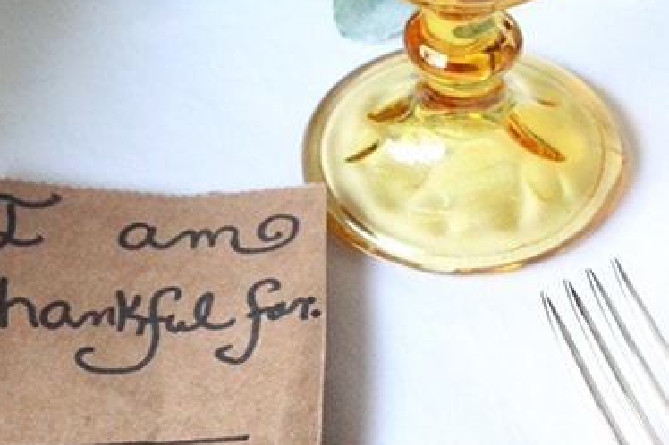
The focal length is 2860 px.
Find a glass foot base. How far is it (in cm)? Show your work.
Location: (464, 165)
Edge pixels: (306, 165), (621, 168)
Size in the image = sqrt((621 - 306)**2 + (168 - 165)**2) = 315 px
Real size ~ 7.4 cm
Depth = focal length * real size / size in the image = 2860 * 7.4 / 315 = 67.2 cm
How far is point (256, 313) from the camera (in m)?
0.633
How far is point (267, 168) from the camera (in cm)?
68.0
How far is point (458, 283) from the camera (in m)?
0.647
